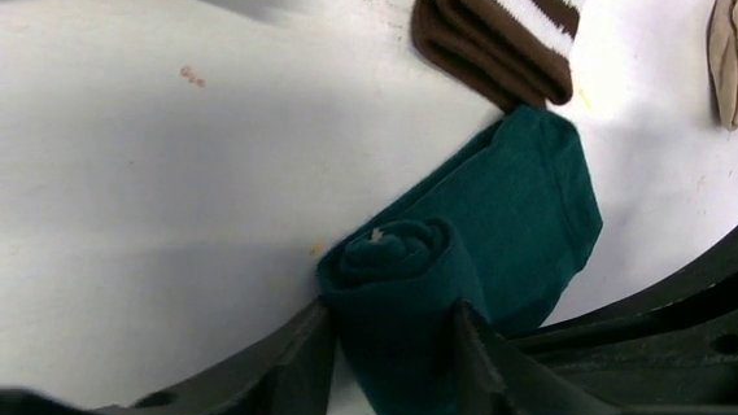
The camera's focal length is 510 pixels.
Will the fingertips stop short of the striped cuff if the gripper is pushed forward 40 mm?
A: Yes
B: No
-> A
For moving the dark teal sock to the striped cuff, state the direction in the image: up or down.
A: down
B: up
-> B
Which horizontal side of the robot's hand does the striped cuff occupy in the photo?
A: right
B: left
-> A
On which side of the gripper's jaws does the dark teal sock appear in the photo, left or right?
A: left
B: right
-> B
